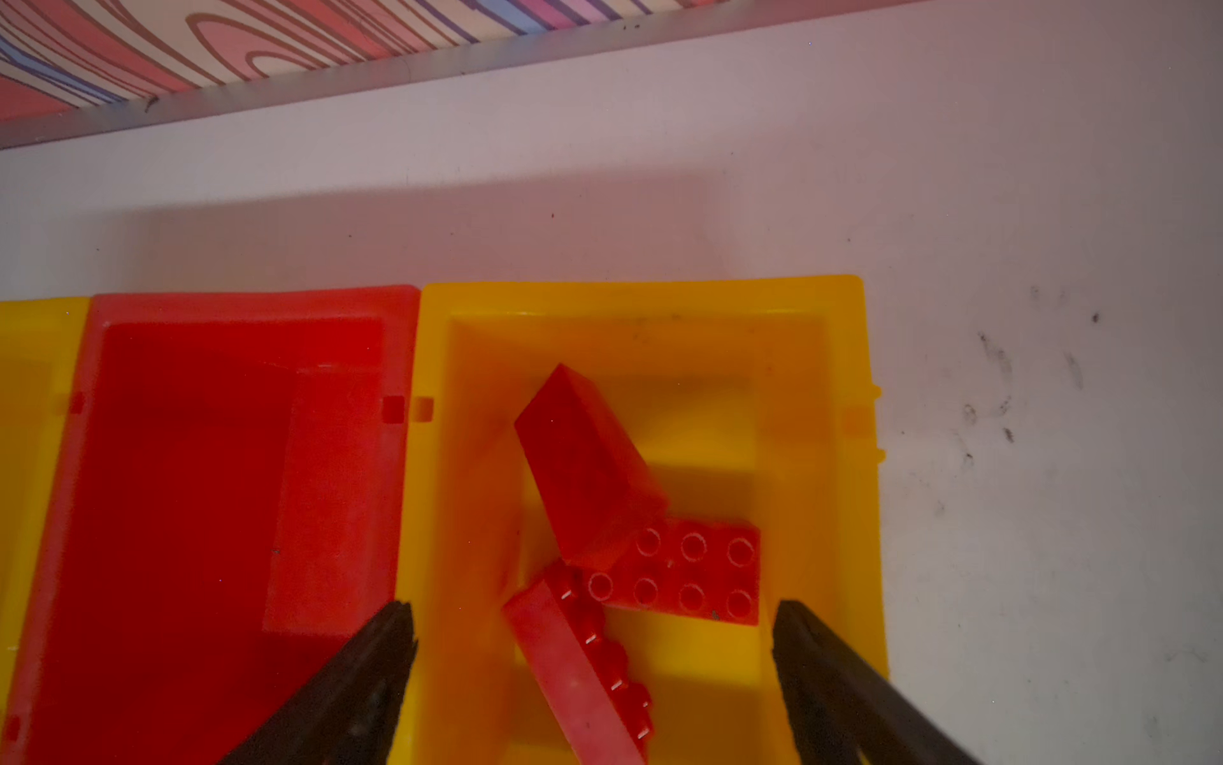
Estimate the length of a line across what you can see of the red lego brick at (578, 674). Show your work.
Real span ≈ 3.1 cm
Edge pixels: (543, 693), (624, 650)
Span in pixels = √((624 - 543)² + (693 - 650)²) = 92 px
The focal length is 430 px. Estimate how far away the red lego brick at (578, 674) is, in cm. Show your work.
Distance = focal length · real span / span in pixels = 430 · 3.1 / 92 = 14.5 cm
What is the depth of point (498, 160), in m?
0.221
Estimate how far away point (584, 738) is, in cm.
14.3
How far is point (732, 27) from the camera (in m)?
0.224
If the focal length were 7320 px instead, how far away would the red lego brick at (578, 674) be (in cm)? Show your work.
Distance = focal length · real span / span in pixels = 7320 · 3.1 / 92 = 246.7 cm
